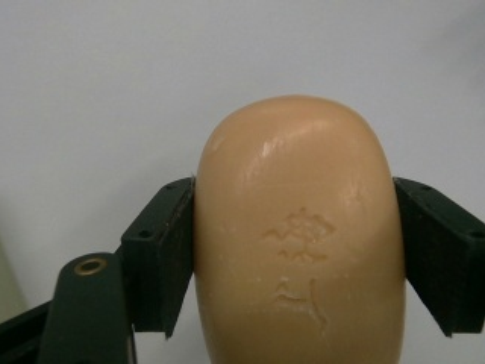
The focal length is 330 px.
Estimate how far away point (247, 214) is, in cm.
7.7
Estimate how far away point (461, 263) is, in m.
0.067
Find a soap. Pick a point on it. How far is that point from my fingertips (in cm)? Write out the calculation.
Where the fingertips would meet: pixel (287, 204), depth ≈ 11.4 cm
Soap: pixel (300, 252), depth ≈ 7.5 cm
Forward = object depth - fingertip depth = 7.5 - 11.4 = -3.9 cm
Right of the fingertips ≈ 0.0 cm
Down from the fingertips ≈ 0.9 cm
Straight-line distance = sqrt(forward^2 + right^2 + down^2) = sqrt((-3.9)^2 + 0.0^2 + 0.9^2) = 4.0 cm
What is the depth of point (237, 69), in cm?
24.5
